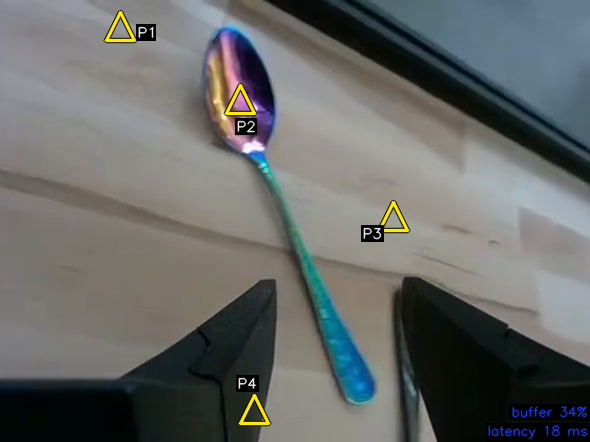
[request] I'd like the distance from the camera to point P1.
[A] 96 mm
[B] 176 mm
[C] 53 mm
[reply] B
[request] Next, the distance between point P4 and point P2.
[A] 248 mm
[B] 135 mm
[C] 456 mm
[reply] B
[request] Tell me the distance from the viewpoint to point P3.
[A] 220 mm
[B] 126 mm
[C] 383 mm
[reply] A
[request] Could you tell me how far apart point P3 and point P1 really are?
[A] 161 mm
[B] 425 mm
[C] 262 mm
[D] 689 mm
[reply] A
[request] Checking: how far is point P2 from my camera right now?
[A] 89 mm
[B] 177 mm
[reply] B
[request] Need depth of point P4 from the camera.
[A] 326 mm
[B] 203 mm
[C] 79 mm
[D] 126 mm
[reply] C
